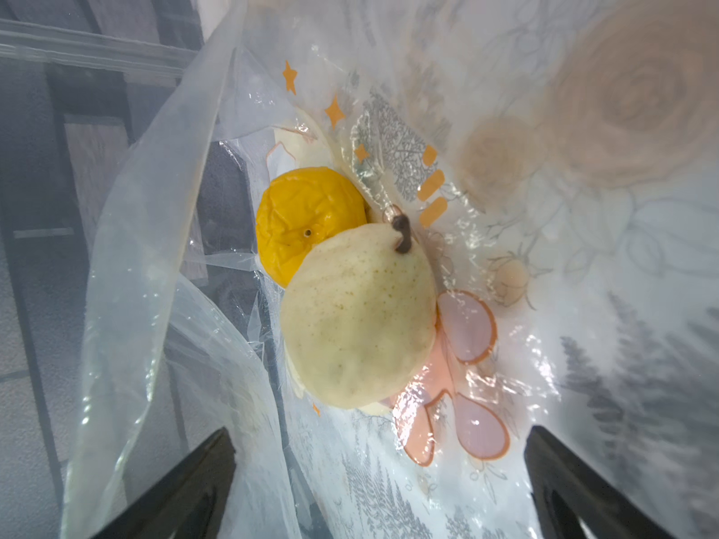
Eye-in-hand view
* **the orange fruit alignment move from the gripper's centerline:** left by 4.1 centimeters, then up by 3.7 centimeters
* **wrist-cam vertical offset from the gripper axis to the pear:** up by 1.5 centimeters
